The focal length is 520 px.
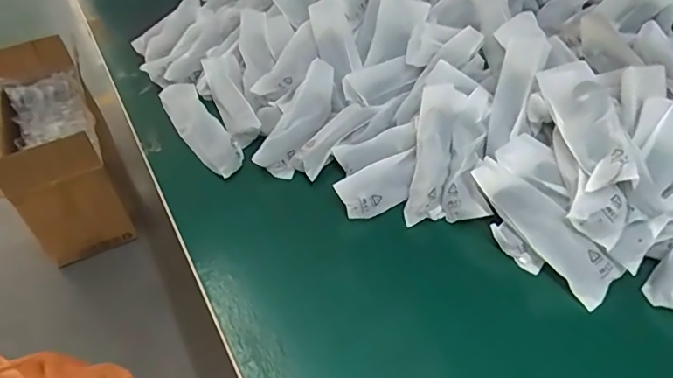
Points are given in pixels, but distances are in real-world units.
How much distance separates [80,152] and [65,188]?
14.3cm

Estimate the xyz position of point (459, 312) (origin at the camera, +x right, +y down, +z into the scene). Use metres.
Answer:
(0.130, 0.131, 0.559)

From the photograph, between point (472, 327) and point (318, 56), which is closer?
point (472, 327)

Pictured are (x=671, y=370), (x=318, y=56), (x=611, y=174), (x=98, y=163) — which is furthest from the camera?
(x=98, y=163)

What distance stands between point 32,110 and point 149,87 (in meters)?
1.125

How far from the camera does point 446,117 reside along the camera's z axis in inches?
21.61

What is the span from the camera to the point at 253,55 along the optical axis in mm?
689

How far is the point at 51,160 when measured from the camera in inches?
51.02

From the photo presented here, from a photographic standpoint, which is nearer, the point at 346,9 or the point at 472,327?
the point at 472,327

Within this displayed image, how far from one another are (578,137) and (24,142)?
156.8cm

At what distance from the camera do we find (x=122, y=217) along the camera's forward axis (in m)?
1.468

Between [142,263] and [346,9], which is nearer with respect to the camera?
[346,9]

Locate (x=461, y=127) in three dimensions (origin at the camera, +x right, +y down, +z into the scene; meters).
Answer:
(0.129, -0.064, 0.545)

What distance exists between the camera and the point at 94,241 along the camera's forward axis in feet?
4.900

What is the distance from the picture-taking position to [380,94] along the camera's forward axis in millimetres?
615

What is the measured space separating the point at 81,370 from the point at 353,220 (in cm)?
28.6

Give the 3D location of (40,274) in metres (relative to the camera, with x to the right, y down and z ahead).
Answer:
(-0.913, 0.263, 1.574)

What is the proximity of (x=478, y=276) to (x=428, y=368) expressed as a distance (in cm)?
11.8

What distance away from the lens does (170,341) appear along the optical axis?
1667 mm

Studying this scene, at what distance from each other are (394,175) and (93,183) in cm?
109.8

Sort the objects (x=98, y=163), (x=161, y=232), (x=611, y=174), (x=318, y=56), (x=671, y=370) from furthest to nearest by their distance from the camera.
(x=161, y=232) → (x=98, y=163) → (x=318, y=56) → (x=671, y=370) → (x=611, y=174)

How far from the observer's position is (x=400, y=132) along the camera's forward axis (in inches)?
22.38

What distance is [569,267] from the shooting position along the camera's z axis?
1.518ft
